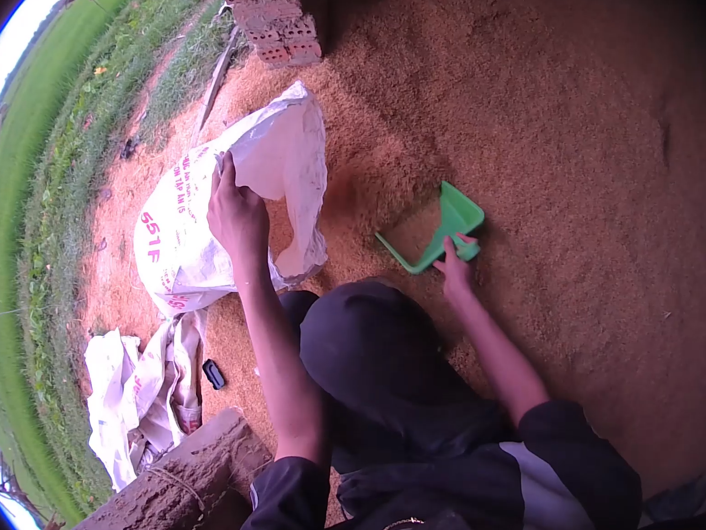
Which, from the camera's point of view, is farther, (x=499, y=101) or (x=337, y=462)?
(x=499, y=101)

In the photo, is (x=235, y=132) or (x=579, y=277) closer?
(x=235, y=132)

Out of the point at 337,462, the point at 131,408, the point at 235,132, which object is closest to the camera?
the point at 337,462

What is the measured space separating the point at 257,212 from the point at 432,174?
1.735 feet

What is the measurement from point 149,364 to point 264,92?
1187mm

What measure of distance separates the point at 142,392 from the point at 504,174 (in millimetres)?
1607

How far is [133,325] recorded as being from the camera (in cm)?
111.8

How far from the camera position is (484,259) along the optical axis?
69.1 cm

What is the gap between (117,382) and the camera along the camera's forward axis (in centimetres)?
101.2

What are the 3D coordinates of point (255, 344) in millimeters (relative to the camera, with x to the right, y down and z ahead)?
(-124, 100, 332)

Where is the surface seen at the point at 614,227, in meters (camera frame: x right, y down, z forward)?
(0.800, -0.122, 0.570)

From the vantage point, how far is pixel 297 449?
30.3 cm

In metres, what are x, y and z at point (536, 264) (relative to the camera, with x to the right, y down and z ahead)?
(0.505, -0.003, 0.656)

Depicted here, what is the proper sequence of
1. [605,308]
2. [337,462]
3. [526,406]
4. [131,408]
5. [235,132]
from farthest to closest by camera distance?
[131,408] > [605,308] > [235,132] > [337,462] > [526,406]

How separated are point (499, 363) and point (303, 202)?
49.2cm

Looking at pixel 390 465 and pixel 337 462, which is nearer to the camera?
pixel 390 465

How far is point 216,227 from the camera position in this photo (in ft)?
1.08

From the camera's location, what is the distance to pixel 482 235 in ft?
2.35

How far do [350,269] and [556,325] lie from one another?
0.62m

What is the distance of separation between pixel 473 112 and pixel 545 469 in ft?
2.85

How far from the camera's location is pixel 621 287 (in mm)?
552

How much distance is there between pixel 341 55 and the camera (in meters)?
0.65

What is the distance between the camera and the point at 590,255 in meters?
0.61
